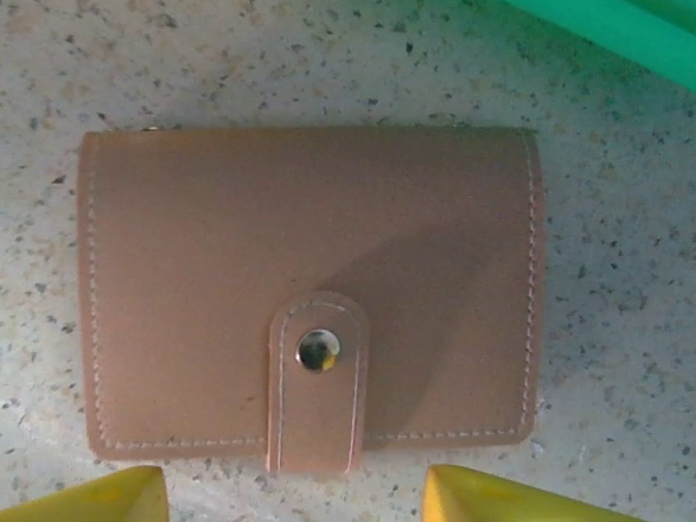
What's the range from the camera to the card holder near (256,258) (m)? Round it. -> 0.12 meters or so.
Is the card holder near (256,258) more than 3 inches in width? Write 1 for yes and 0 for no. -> 1
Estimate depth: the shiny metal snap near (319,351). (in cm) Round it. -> About 12 centimeters from the camera.
